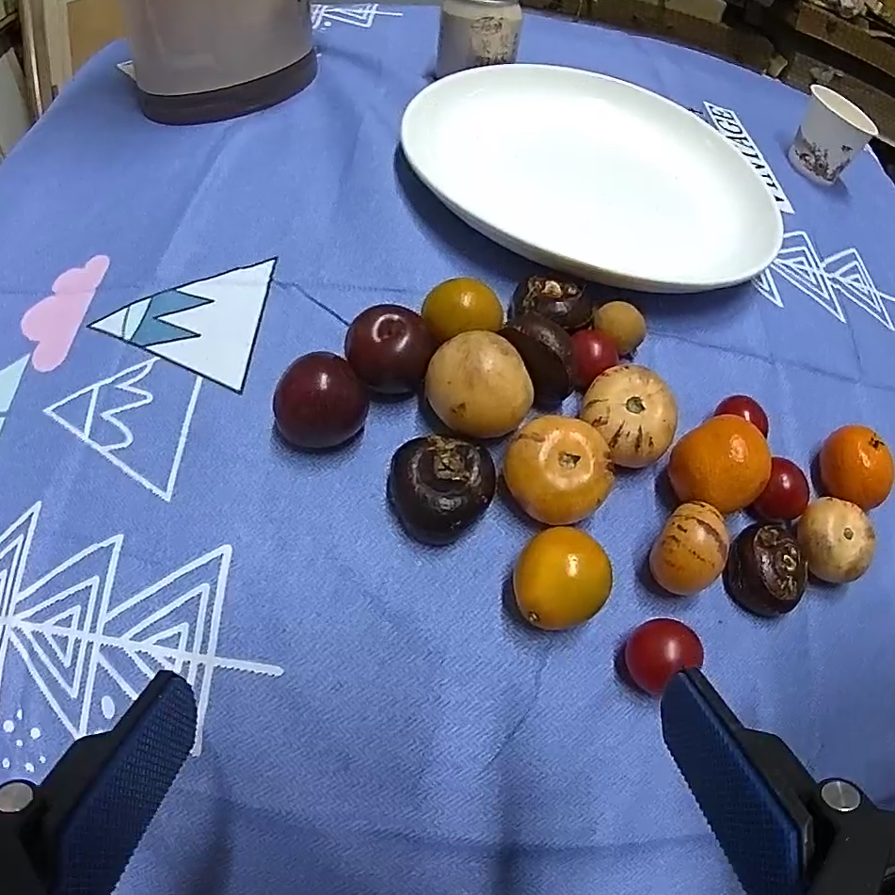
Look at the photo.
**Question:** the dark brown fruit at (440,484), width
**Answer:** 43 mm.

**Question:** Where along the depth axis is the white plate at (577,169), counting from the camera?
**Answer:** 336 mm.

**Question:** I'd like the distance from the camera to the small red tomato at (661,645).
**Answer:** 204 mm.

